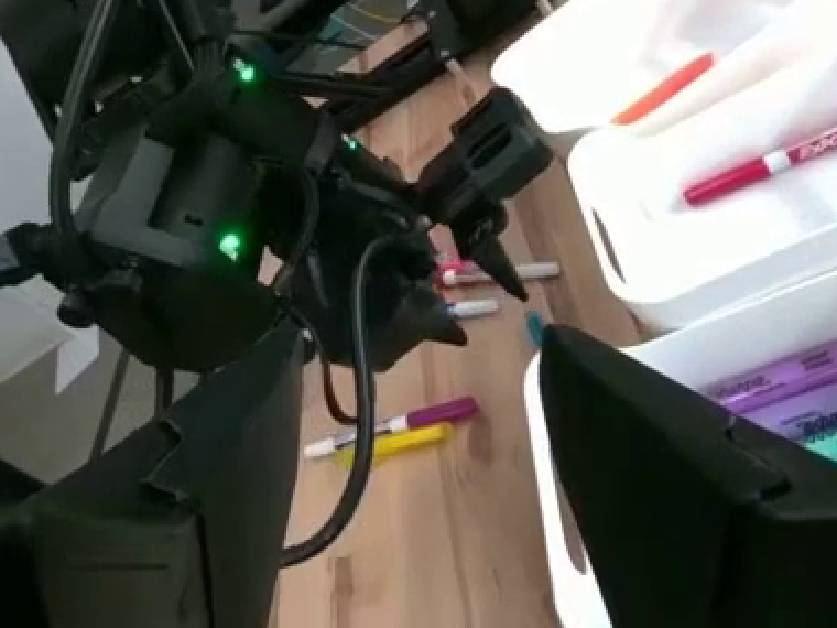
Q: In this image, how far are the gripper's fingertips from the red marker @ column 811, row 146?
A: 38.1 centimeters
